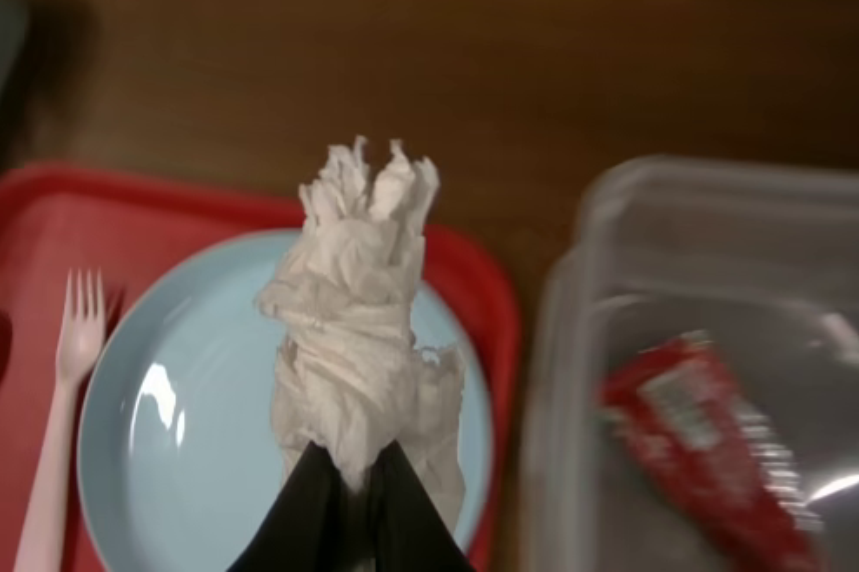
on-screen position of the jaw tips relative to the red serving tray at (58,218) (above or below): below
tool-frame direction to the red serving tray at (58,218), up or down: down
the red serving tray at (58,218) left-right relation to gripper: left
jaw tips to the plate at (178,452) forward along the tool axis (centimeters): 13
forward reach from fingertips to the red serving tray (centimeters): 22
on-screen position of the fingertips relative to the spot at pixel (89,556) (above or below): above
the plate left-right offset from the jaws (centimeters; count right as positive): -8
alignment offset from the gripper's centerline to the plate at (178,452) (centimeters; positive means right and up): (-8, -12)
